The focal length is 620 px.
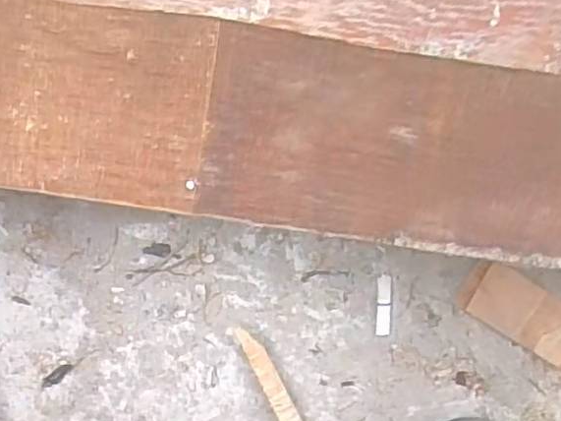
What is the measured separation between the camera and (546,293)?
445mm

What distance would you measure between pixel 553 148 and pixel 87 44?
24.7 centimetres

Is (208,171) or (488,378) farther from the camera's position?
(488,378)

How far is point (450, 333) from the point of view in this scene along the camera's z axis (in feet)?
1.45

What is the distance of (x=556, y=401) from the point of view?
1.486 ft

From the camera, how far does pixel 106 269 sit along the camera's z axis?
0.42 meters

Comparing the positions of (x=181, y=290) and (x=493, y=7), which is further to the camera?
(x=181, y=290)

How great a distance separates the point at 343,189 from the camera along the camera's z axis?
1.096ft

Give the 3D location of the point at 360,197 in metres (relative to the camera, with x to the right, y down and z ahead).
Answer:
(0.040, -0.006, 0.335)

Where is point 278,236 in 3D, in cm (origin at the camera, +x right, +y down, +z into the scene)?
(-0.3, 1.8, 42.9)

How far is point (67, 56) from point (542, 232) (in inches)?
10.42

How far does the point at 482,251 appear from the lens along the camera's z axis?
1.109 feet

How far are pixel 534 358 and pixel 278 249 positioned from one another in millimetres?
195

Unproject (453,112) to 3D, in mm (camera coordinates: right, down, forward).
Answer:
(86, -49, 336)

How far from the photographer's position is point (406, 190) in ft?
1.10

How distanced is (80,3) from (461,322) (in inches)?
12.50

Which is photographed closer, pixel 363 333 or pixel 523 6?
pixel 523 6

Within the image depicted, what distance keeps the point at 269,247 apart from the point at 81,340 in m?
0.15

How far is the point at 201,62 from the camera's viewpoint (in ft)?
1.09

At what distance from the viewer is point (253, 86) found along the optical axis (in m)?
0.33
